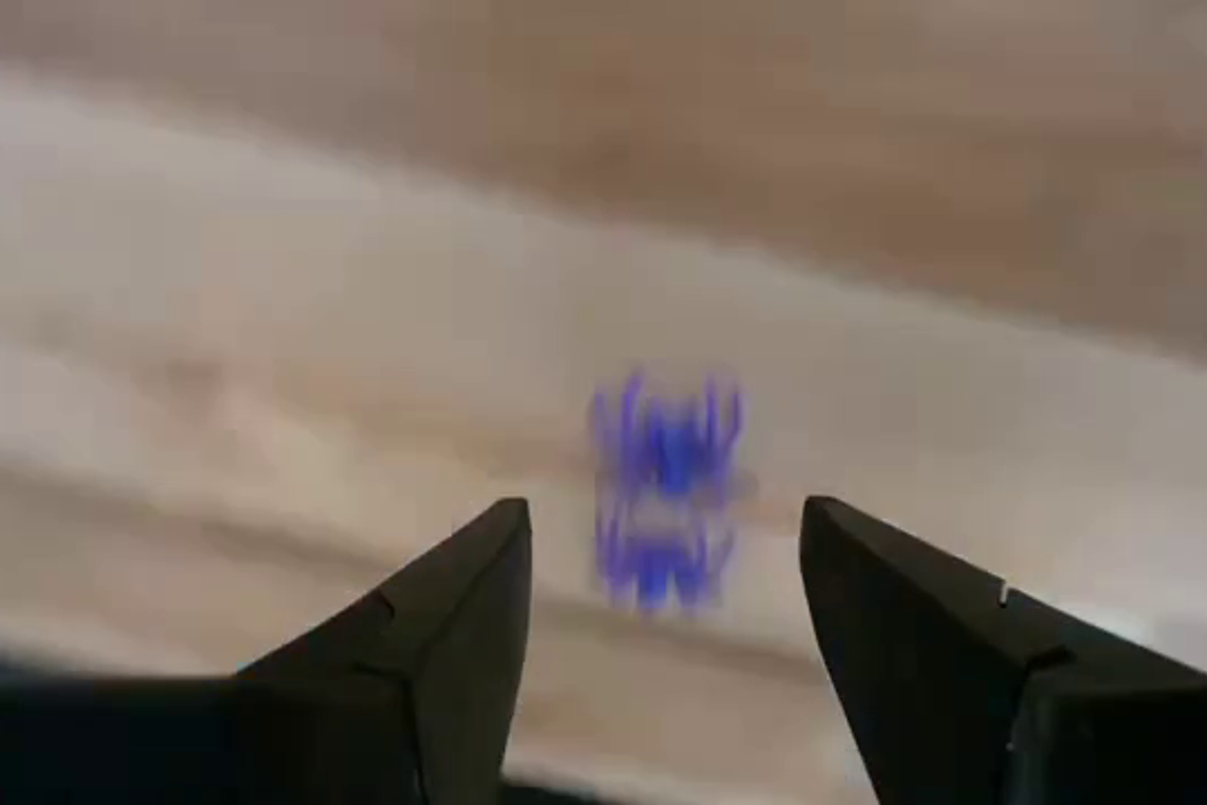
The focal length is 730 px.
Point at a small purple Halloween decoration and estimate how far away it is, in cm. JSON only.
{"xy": [667, 443], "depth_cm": 12.3}
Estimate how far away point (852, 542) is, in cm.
8.8
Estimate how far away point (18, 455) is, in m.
0.16
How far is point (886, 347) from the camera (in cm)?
10.3
